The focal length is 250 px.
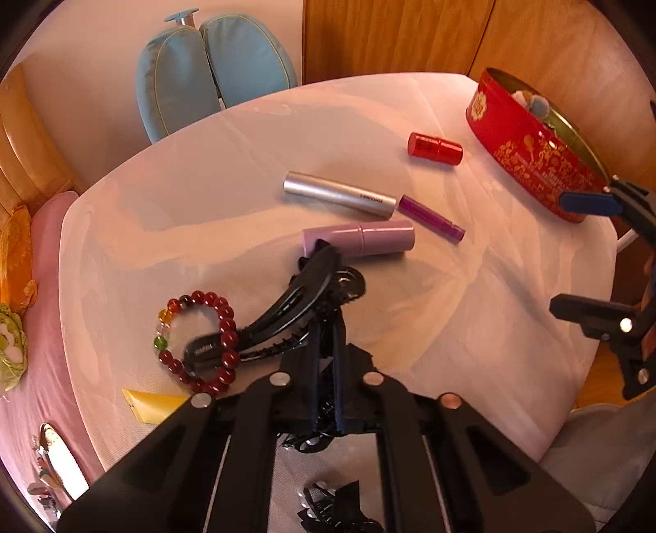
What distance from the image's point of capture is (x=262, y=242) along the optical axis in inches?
6.85

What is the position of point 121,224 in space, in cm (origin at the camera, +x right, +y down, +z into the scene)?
(-19.2, -4.2, 17.6)

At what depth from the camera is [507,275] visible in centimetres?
17.3

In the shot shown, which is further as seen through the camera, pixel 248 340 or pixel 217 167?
pixel 217 167

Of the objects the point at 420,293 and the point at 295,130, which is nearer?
the point at 420,293

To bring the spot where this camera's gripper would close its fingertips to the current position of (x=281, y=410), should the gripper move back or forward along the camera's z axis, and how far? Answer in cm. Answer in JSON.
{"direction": "back", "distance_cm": 6.2}

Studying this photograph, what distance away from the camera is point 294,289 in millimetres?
128

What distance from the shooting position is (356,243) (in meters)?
0.154

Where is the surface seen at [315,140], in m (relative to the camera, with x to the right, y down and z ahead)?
(-0.010, -0.127, 0.224)

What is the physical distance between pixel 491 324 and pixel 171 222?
0.872ft

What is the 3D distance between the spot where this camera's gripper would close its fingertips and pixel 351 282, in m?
0.031

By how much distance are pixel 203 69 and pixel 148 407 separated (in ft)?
2.270

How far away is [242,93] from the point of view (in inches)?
21.07

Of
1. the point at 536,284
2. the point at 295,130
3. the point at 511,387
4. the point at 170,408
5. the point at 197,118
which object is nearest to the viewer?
the point at 170,408

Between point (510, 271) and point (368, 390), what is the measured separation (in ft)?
0.595

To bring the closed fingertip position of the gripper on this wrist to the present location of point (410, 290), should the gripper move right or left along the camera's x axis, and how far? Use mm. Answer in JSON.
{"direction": "right", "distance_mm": 58}

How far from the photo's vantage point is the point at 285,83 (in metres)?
0.552

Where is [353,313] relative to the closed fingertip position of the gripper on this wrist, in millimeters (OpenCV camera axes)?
(18, -7, 26)

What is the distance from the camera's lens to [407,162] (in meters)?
0.219

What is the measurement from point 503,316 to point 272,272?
0.583ft

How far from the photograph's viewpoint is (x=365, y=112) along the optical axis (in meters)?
0.253

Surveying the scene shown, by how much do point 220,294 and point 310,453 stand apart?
0.116 m

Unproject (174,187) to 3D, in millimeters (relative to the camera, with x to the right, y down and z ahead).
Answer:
(-141, -76, 194)

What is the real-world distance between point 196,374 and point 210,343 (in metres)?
0.024

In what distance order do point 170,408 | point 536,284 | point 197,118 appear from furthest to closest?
1. point 197,118
2. point 536,284
3. point 170,408

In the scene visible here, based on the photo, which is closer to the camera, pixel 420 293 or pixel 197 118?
pixel 420 293

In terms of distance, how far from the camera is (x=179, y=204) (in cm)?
18.6
